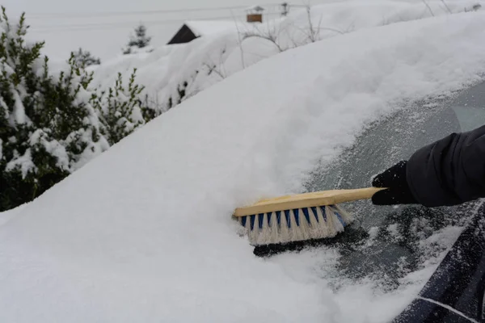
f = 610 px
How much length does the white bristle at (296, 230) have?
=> 7.5 in.
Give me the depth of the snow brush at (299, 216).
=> 44.2 in.
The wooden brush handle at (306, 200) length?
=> 11.0 in.
